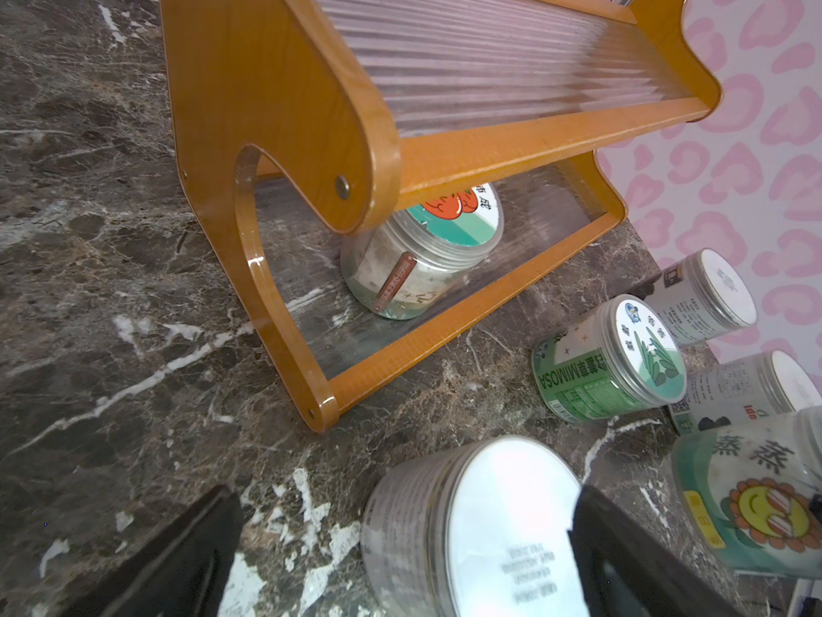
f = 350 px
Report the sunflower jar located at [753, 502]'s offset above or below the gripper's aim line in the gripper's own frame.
Down: 101 mm.

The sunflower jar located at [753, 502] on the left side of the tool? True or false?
False.

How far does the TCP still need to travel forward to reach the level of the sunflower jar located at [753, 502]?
71 mm.

